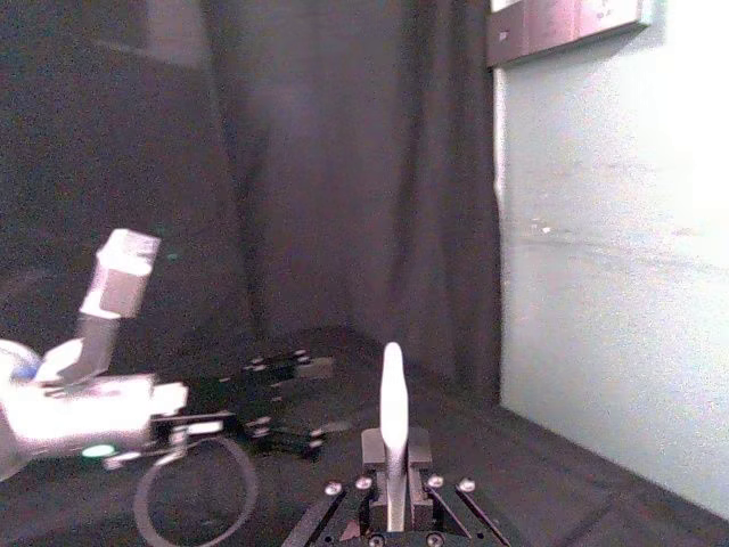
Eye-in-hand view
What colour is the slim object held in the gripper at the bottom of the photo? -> The slim object in the gripper is white.
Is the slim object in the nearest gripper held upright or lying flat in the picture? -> It appears upright in the picture.
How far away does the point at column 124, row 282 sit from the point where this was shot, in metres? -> About 0.269 metres.
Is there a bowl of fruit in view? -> No, there isn't.
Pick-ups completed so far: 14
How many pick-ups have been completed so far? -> 14 pick-ups
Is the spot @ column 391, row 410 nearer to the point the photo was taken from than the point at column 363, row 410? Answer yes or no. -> yes
